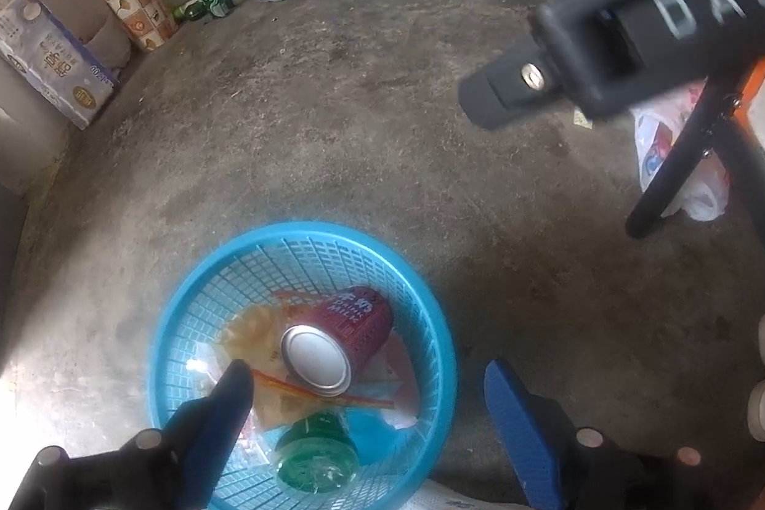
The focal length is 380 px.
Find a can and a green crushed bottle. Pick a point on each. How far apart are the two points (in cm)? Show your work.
Can: pixel (332, 342), depth ~ 25.7 cm
Green crushed bottle: pixel (315, 453), depth ~ 25.2 cm
Gap across the image ~ 8.5 cm
Depth gap = 25.7 - 25.2 = 0.5 cm
Total distance = sqrt(gap across the image**2 + depth gap**2) = sqrt(8.5**2 + 0.5**2) = 8.5 cm
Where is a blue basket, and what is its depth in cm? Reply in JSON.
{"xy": [305, 255], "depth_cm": 32.0}
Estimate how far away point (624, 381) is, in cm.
37.1
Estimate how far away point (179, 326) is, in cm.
29.0
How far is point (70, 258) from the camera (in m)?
0.634
